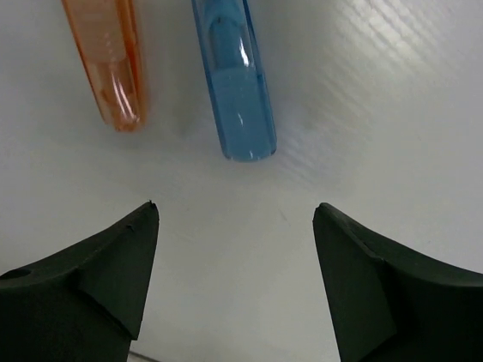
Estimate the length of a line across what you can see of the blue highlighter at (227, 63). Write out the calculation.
Physical span ~ 2.3 cm
Opposite edges: (204, 68), (259, 57)
Span in the image = sqrt((259 - 204)**2 + (68 - 57)**2) = 56 px
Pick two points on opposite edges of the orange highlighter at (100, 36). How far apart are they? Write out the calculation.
Physical span ~ 2.5 cm
Opposite edges: (76, 44), (136, 25)
Span in the image = sqrt((136 - 76)**2 + (44 - 25)**2) = 63 px
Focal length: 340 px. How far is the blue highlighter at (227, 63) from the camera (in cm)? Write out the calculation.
Distance from the camera = focal length * physical span / span in the image = 340 * 2.3 / 56 = 14.0 cm
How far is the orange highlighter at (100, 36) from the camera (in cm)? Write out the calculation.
Distance from the camera = focal length * physical span / span in the image = 340 * 2.5 / 63 = 13.5 cm
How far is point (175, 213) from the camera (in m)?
0.205
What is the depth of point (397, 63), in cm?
14.4
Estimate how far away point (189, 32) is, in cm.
14.2
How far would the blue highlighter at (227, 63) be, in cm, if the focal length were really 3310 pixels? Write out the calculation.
Distance from the camera = focal length * physical span / span in the image = 3310 * 2.3 / 56 = 135.9 cm
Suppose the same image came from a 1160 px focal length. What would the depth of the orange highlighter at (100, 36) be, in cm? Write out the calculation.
Distance from the camera = focal length * physical span / span in the image = 1160 * 2.5 / 63 = 46.0 cm
